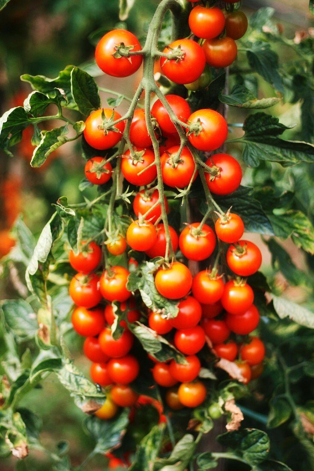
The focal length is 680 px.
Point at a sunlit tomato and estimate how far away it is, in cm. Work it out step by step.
Location: (113, 55)
Edges: (114, 29), (121, 76)
Size in pixels = √((121 - 114)² + (76 - 29)²) = 48 px
True size ≈ 2.9 cm
Depth = focal length · true size / size in pixels = 680 · 2.9 / 48 = 41.1 cm
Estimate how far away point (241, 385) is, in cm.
48.2
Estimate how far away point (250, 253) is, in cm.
45.1
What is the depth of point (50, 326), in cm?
49.5
